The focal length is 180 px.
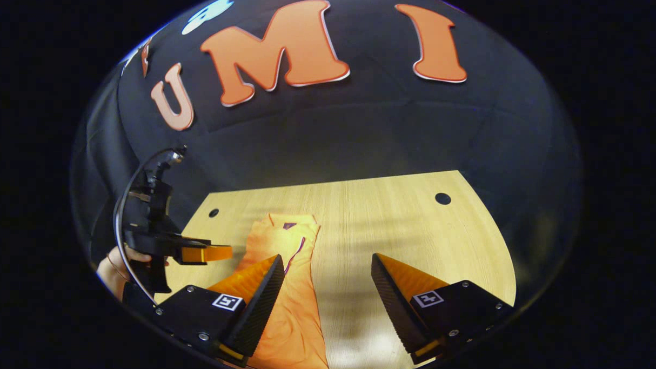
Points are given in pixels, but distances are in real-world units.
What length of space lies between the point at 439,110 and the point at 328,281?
1.771ft

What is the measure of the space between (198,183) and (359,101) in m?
0.763

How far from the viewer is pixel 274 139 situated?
48.2 centimetres

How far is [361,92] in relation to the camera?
0.350 metres

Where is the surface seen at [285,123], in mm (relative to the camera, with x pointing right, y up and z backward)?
(-115, 188, -439)

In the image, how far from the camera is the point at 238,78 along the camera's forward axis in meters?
0.323

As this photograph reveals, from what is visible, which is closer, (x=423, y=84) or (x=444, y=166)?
(x=423, y=84)

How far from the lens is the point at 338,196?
0.547 meters

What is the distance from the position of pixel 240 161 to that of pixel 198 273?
0.458 meters

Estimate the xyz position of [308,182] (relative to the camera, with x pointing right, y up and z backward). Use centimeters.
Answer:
(-7.1, 0.7, -62.1)

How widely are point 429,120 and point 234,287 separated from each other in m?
0.523

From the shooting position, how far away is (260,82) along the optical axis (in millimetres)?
340

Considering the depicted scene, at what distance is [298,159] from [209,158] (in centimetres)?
36.6

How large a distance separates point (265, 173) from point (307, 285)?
0.451 m

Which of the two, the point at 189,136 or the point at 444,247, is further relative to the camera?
the point at 189,136

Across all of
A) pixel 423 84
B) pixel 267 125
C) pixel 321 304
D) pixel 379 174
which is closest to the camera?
pixel 321 304

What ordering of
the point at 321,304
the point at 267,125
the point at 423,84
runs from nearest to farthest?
the point at 321,304, the point at 423,84, the point at 267,125

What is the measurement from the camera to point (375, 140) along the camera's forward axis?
1.508ft

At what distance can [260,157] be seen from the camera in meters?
0.542

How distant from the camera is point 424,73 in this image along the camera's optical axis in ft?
0.905

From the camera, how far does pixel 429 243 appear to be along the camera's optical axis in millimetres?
335

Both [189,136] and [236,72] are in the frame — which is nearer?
[236,72]

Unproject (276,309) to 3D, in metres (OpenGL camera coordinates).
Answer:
(-0.102, -0.292, -0.255)
